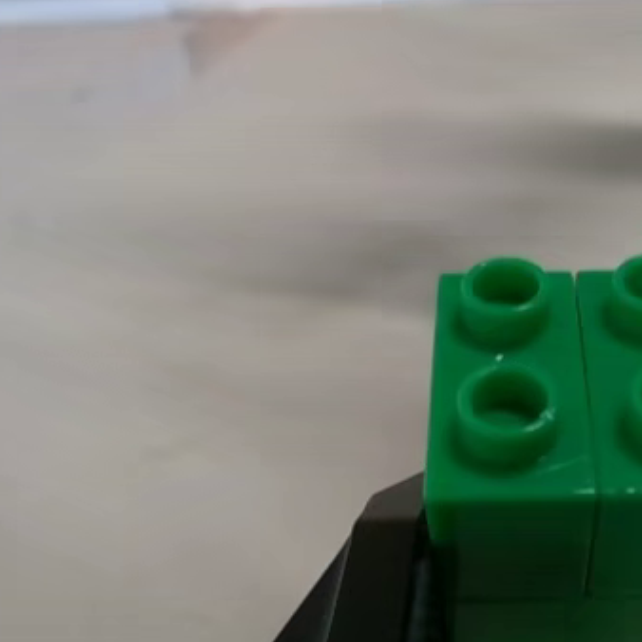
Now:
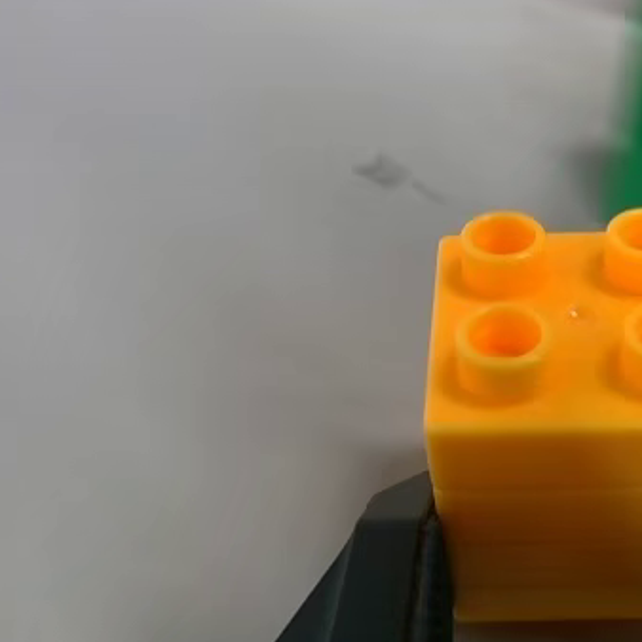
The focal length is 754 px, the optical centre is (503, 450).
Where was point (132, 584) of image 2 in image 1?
out of view
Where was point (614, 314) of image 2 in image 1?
moved
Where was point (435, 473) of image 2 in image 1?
moved
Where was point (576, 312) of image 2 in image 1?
moved
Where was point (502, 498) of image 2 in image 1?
moved
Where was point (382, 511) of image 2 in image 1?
on the gripper
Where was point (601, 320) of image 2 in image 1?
moved
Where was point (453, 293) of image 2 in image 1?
moved
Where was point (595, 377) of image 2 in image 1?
moved
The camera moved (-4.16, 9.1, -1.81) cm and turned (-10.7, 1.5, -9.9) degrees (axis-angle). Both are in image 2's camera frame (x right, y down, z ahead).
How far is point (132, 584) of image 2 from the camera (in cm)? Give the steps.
Match in image 1: out of view, so can't triangulate
Depth ≈ 9.8 cm
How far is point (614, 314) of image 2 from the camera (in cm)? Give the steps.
Match in image 1: it moved, so can't triangulate
Depth ≈ 8.4 cm
